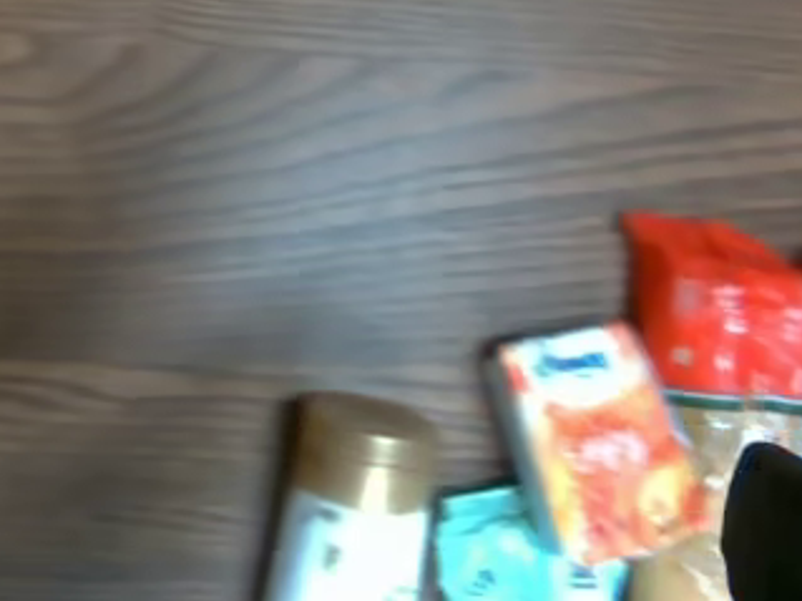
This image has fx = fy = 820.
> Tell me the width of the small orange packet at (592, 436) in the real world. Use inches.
2.3 in
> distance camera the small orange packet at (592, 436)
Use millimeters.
282 mm
